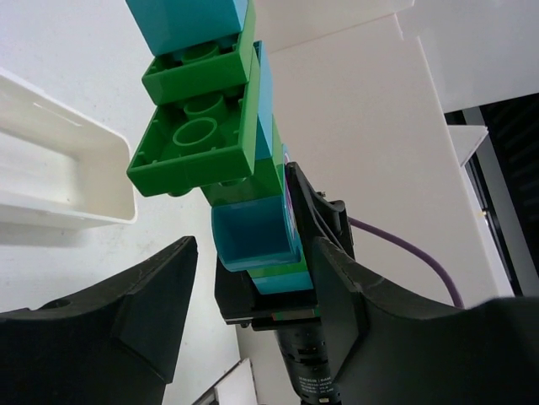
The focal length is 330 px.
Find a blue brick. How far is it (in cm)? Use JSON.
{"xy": [173, 25], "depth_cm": 10.1}
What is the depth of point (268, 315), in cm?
19.4
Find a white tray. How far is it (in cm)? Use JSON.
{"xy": [64, 164], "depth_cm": 33.8}
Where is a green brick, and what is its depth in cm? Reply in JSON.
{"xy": [208, 67], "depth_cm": 9.6}
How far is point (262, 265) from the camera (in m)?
0.144
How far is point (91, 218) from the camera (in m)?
0.285
